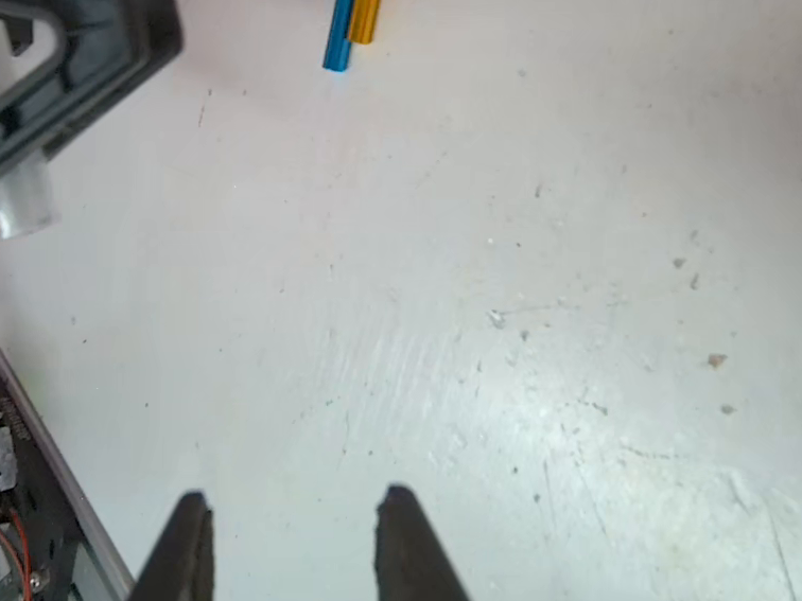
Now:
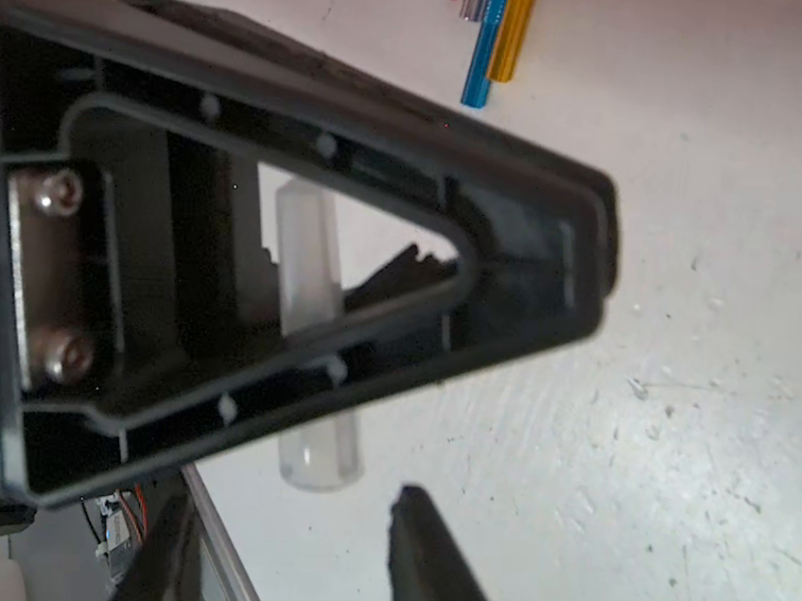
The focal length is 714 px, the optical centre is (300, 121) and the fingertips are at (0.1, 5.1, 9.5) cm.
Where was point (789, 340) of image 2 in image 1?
[622, 249]
